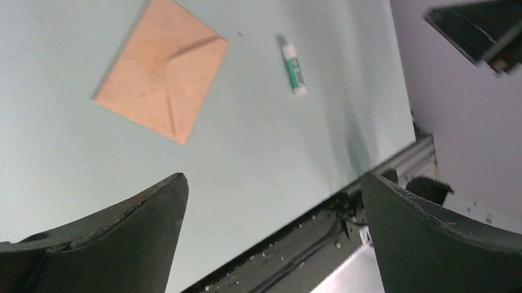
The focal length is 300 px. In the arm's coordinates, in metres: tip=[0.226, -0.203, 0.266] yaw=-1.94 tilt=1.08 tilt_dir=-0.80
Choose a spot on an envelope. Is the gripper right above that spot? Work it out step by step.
Envelope: pixel (161, 69)
Where the gripper would land: (138, 169)
Offset right in the image ≈ 0.023 m
Offset up in the image ≈ 0.126 m
Image right, in the arm's axes = (cos(yaw), sin(yaw)) = (cos(-1.94), sin(-1.94)) = (-0.361, -0.933)
Image up, in the arm's axes = (-sin(yaw), cos(yaw)) = (0.933, -0.361)
Move = offset right × image right + offset up × image up = 0.023 × (-0.361, -0.933) + 0.126 × (0.933, -0.361) = (0.109, -0.067) m
Goal = tip + move = (0.226, -0.203) + (0.109, -0.067) = (0.335, -0.270) m
Distance to move = √(0.109² + (-0.067)²) = 0.128 m
Lined up (within 0.02 m)? 0.128 ≥ 0.02, so no
